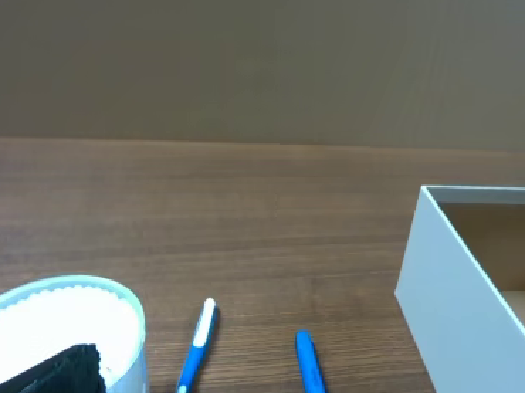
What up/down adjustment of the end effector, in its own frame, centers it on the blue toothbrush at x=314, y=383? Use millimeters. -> down 150
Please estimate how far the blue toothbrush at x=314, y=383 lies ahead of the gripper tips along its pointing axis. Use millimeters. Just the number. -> 135
